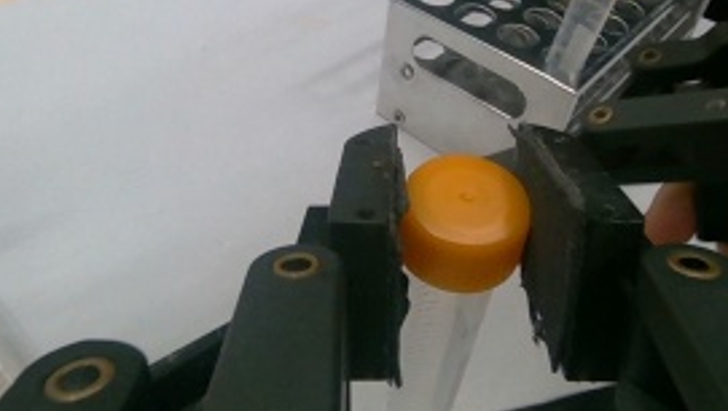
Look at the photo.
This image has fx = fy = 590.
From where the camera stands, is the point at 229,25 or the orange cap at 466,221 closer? the orange cap at 466,221
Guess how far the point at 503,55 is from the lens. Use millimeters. 250 mm
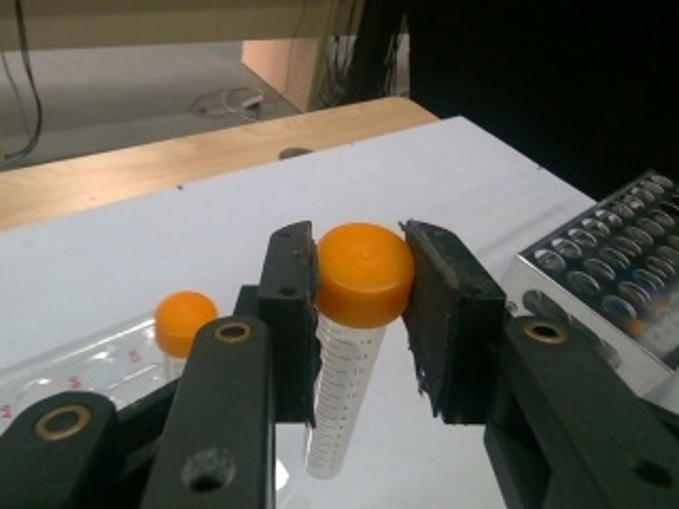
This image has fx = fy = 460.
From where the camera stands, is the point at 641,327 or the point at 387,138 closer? the point at 641,327
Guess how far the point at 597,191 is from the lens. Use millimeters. 1088 mm
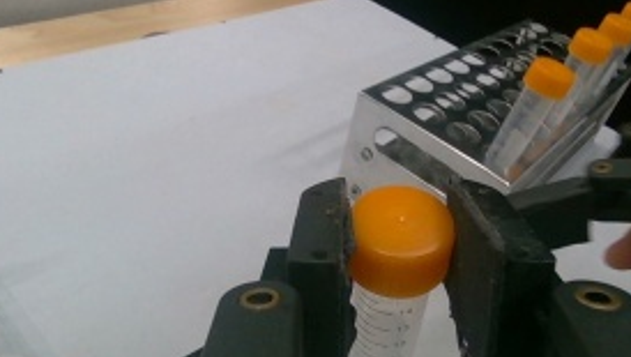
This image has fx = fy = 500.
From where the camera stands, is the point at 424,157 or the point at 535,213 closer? the point at 535,213
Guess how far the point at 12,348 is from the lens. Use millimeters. 219 mm
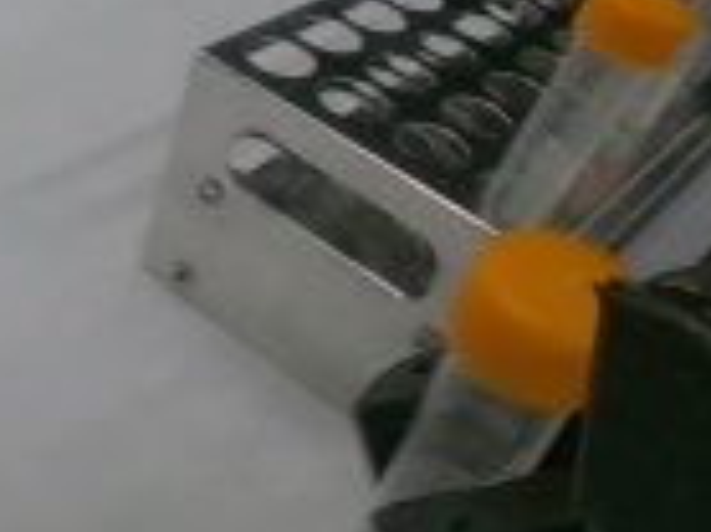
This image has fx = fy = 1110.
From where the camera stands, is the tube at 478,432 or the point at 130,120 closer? the tube at 478,432
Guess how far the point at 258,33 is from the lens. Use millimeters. 305 mm
